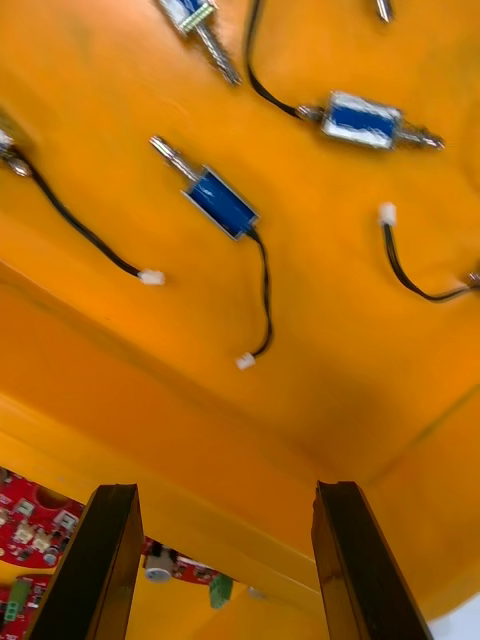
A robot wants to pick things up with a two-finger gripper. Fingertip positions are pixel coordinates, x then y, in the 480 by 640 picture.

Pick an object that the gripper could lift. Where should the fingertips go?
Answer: [[213, 253], [284, 219]]

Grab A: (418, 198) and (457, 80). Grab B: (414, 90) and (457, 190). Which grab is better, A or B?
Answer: A

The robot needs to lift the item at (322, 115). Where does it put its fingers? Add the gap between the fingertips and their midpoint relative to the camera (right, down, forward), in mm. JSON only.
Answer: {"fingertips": [[356, 175], [385, 74]], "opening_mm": 38, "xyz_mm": [57, -74, 159]}

